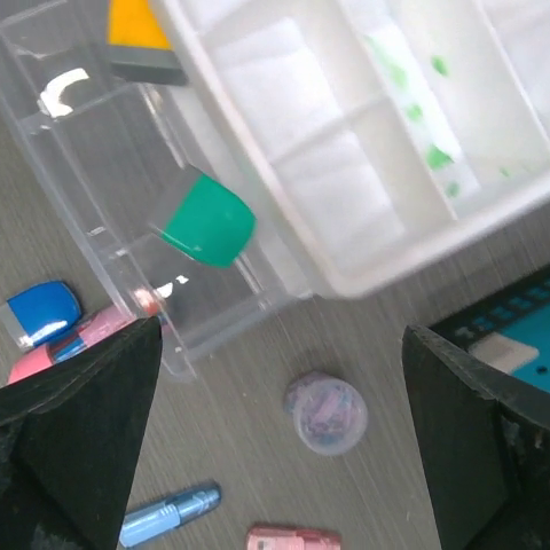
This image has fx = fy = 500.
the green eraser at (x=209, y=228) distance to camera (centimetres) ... 27.1
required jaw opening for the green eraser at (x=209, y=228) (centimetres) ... 4.2
